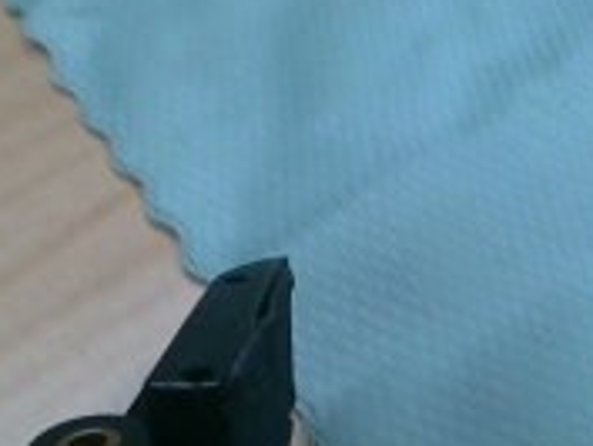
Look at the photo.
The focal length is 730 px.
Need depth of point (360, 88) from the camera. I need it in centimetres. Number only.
15.7
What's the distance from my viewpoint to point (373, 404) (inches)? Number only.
4.7
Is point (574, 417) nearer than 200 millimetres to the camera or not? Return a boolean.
True
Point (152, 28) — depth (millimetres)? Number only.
170
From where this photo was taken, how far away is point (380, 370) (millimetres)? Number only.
123
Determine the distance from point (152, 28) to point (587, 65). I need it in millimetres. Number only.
97
